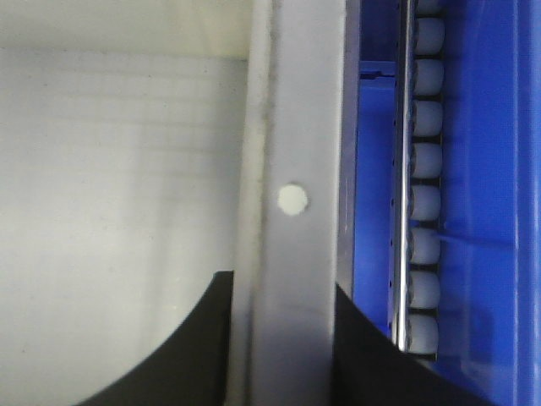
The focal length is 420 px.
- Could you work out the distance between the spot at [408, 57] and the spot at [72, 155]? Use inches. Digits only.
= 11.1
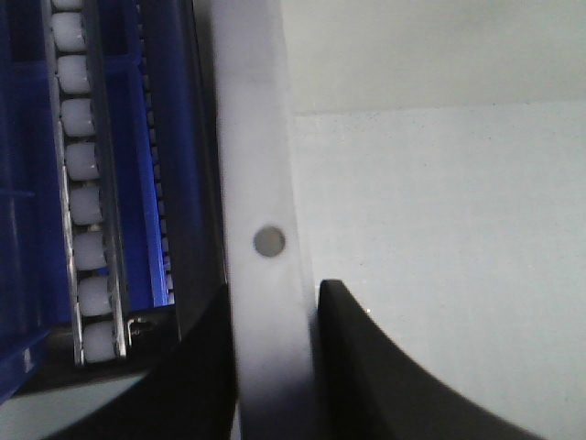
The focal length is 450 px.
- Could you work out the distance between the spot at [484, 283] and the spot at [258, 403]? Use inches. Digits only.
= 10.7
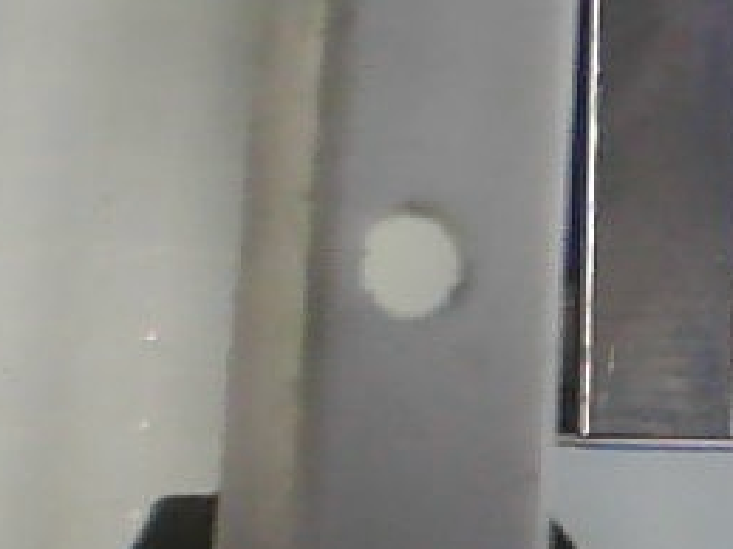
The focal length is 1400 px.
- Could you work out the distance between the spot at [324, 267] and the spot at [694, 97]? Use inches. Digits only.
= 9.9
